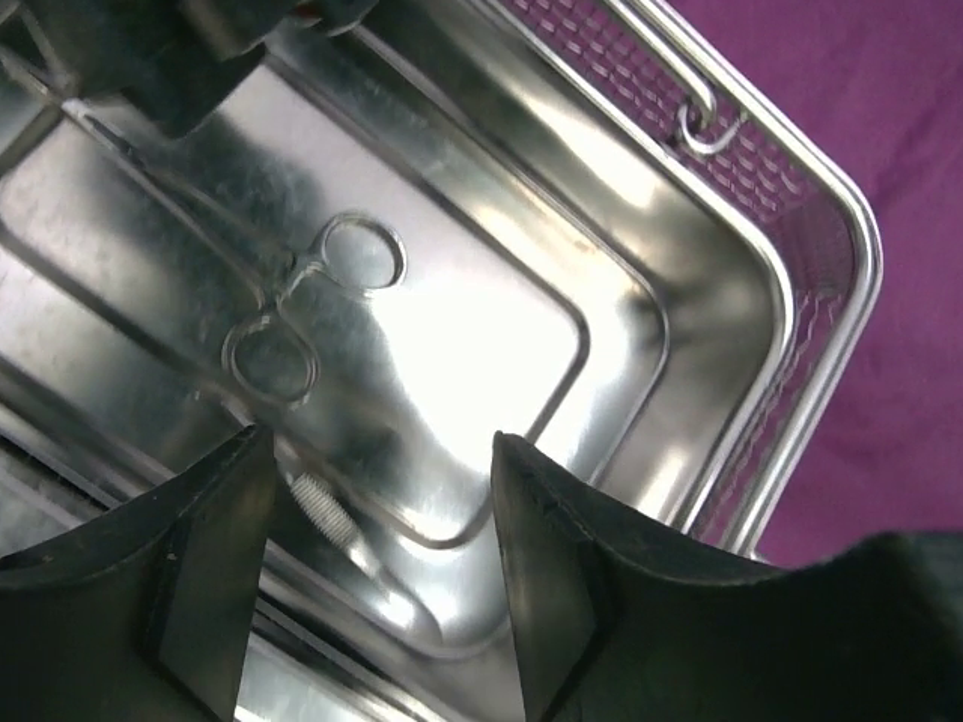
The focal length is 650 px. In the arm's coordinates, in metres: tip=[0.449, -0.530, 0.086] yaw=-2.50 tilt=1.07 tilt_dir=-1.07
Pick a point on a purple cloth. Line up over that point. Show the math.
Purple cloth: at (894, 75)
Spot straight below the gripper: (341, 452)
Error right in the picture ~ 0.242 m
Error up in the picture ~ 0.165 m
Picture right, in the arm's axes = (cos(yaw), sin(yaw)) = (cos(-2.50), sin(-2.50)) = (-0.801, -0.598)
Picture up, in the arm's axes = (-sin(yaw), cos(yaw)) = (0.598, -0.801)
Move = error right * picture right + error up * picture up = 0.242 * (-0.801, -0.598) + 0.165 * (0.598, -0.801) = (-0.095, -0.277) m
New position = tip + move = (0.449, -0.530) + (-0.095, -0.277) = (0.354, -0.807) m
Distance to move = sqrt((-0.095)**2 + (-0.277)**2) = 0.293 m
Lined up to begin with (within 0.02 m)? 0.293 >= 0.02, so no
